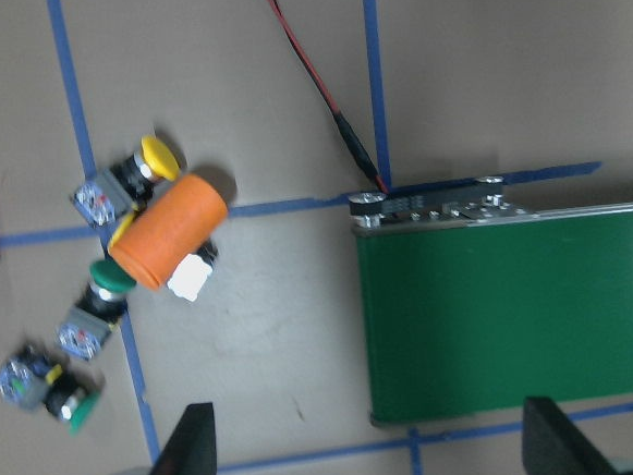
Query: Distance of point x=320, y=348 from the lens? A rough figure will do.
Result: 18 in.
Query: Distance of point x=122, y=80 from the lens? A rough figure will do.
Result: 16 in.
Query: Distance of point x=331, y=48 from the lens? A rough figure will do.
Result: 16 in.
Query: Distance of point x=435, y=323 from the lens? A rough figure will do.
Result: 15 in.
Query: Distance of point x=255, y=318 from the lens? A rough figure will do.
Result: 18 in.
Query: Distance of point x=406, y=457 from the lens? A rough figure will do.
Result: 19 in.
